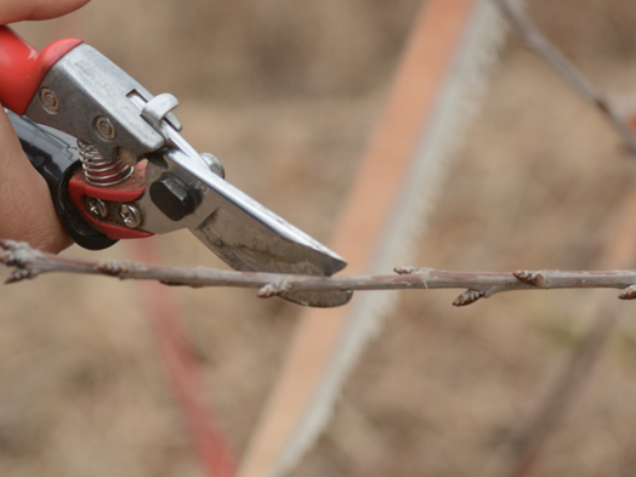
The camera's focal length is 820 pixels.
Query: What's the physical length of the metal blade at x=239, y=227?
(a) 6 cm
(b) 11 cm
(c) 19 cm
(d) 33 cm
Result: a
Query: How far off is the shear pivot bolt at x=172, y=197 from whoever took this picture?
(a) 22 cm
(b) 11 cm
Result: a
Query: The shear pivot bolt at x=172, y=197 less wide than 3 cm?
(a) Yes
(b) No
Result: a
